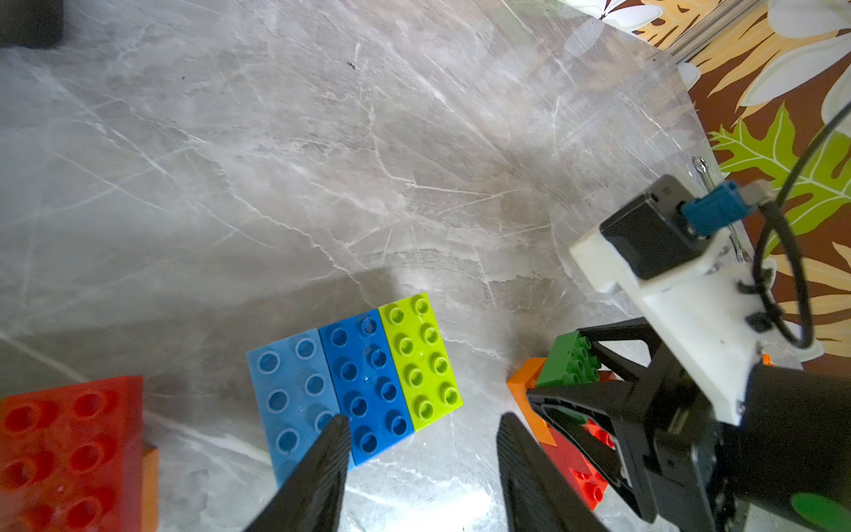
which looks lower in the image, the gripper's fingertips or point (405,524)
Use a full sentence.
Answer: In the image, point (405,524) appears lower than the gripper's fingertips.
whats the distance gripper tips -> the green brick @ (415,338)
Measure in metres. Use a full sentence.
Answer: From the fingertips, the distance to the green brick @ (415,338) comes to 0.072 metres.
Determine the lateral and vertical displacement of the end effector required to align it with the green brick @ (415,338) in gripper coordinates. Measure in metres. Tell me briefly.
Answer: Move 0.005 metres left and 0.023 metres down.
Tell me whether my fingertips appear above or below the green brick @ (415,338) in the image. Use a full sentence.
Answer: The fingertips appear below the green brick @ (415,338) in the image.
